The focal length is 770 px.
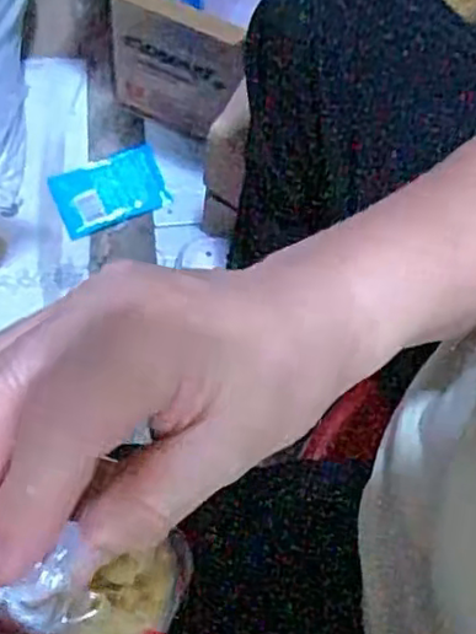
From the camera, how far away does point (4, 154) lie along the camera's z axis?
897mm

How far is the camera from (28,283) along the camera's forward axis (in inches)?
34.02

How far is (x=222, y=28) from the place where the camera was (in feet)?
2.41

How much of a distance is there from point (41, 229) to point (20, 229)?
0.02m

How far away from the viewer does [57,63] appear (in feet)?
3.08

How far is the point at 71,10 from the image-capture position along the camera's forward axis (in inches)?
40.31

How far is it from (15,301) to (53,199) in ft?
0.44

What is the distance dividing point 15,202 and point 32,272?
0.288ft

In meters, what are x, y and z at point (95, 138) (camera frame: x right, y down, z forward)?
(-0.173, -0.211, 0.943)

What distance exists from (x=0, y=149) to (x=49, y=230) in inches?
4.07

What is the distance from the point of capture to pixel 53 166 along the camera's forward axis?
918mm

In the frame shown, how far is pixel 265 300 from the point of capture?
0.22 m

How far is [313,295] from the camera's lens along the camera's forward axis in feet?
0.76

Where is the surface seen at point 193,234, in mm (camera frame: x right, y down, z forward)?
(-53, -94, 917)

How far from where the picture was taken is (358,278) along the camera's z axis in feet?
0.80

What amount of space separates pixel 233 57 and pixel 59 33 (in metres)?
0.34

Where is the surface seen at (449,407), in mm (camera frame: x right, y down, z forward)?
(101, 45, 376)
